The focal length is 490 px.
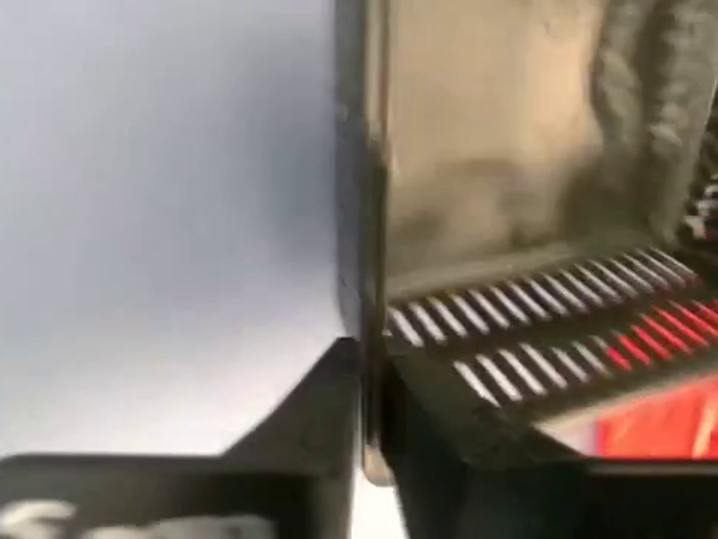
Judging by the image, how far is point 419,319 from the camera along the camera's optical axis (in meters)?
0.15

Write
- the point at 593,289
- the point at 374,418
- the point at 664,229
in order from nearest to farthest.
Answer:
the point at 374,418 → the point at 593,289 → the point at 664,229

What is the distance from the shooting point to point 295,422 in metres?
0.06

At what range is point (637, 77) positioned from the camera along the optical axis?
0.617 feet

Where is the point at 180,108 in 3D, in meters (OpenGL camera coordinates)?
(-0.044, 0.040, -0.115)

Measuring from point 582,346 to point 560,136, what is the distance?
0.257ft

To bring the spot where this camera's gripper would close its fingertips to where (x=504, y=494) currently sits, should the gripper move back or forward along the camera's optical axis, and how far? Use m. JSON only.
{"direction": "back", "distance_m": 0.060}

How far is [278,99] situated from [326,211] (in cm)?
3.7

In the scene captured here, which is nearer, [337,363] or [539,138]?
[337,363]

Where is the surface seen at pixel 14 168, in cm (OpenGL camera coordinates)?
(-7.1, 2.1, -9.3)

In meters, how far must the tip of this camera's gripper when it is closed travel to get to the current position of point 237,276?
0.05

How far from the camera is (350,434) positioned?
0.214 feet

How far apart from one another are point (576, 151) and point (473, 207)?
0.154 feet

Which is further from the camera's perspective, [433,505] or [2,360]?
[2,360]

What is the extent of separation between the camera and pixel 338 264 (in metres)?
0.16

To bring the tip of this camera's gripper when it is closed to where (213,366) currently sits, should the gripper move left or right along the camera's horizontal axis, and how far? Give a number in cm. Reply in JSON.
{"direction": "left", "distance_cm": 4.2}

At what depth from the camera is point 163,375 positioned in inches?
4.87

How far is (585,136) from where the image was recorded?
0.609ft

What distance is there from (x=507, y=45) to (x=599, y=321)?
95 mm

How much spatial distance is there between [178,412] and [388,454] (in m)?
0.07

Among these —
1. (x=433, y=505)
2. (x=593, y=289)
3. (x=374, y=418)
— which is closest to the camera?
(x=433, y=505)

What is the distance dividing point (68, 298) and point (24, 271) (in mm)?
11

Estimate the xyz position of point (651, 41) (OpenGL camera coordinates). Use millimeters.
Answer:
(107, 84, -186)

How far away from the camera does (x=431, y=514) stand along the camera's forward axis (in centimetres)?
7.1

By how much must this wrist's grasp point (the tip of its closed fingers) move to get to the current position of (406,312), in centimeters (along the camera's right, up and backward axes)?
(1.3, 0.5, -4.6)

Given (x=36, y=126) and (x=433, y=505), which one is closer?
(x=433, y=505)

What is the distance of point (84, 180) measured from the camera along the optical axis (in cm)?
10.3
